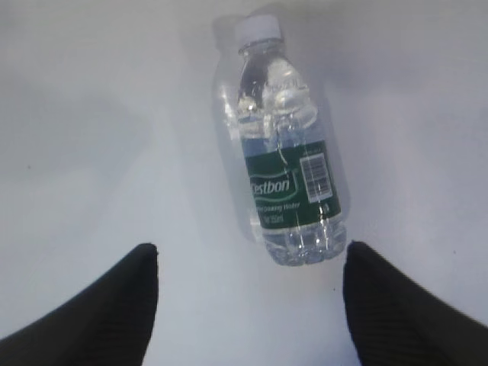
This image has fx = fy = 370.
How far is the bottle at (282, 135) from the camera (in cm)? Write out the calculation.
True size ≈ 18.0 cm
Edge pixels: (257, 16), (309, 263)
Apparent size = √((309 - 257)² + (263 - 16)²) = 252 px
Depth = focal length × true size / apparent size = 370 × 18.0 / 252 = 26.4 cm
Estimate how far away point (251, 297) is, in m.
0.319
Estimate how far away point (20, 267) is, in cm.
31.7
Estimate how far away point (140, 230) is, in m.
0.316
